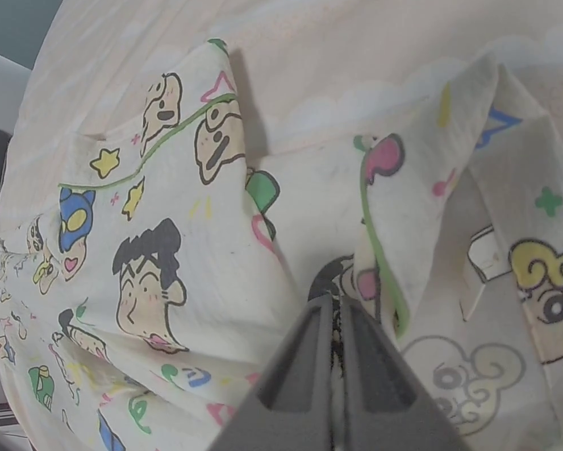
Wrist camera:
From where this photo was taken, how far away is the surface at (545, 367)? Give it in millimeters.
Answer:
72 millimeters.
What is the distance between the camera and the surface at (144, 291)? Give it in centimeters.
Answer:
12.0 centimeters.
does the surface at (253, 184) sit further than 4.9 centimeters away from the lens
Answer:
Yes.
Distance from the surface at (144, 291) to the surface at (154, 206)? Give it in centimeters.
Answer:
3.9 centimeters.
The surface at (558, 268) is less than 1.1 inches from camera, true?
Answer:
No.
